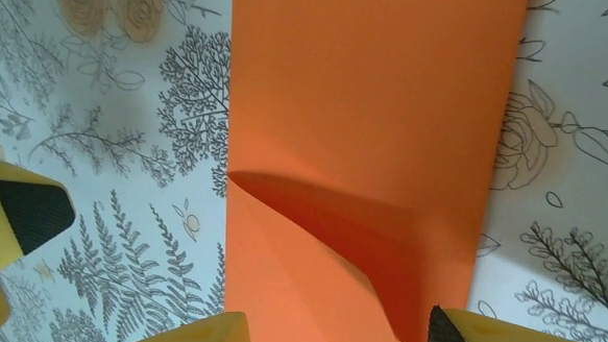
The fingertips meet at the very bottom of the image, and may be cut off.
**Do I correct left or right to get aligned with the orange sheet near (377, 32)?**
right

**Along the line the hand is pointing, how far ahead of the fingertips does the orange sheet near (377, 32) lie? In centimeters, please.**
5.1 cm

